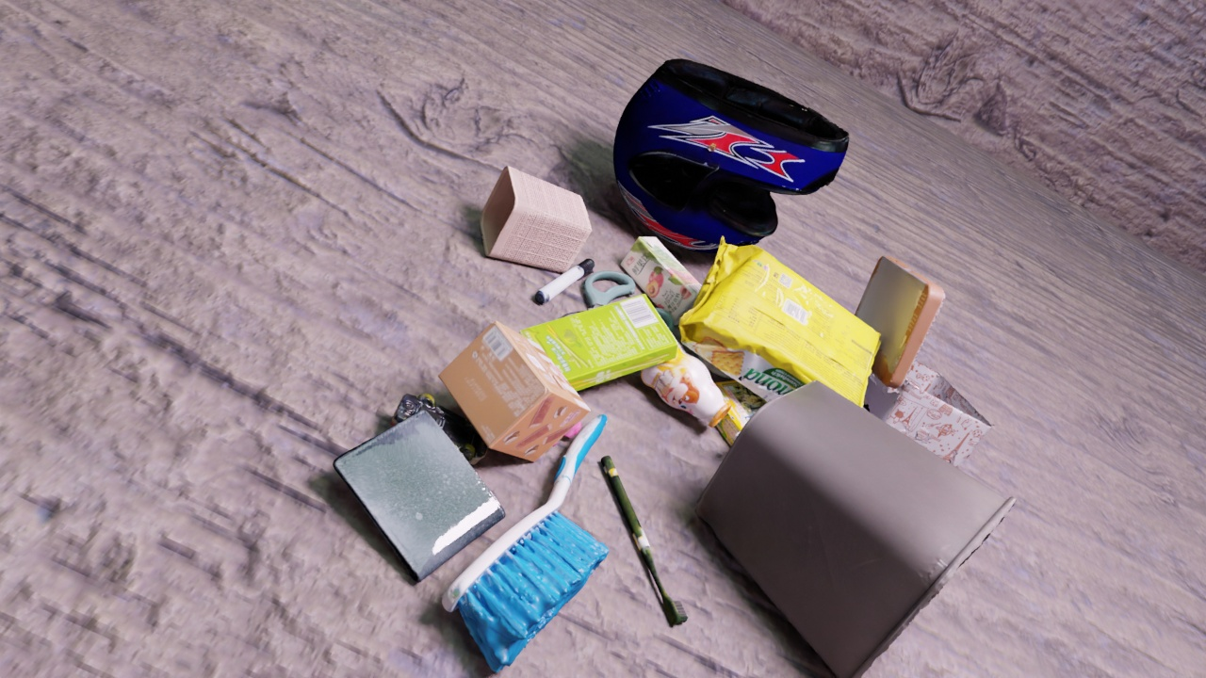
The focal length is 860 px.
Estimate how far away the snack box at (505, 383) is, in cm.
80.8
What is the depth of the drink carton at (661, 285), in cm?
114.9
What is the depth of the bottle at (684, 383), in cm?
98.3
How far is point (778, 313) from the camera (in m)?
0.977
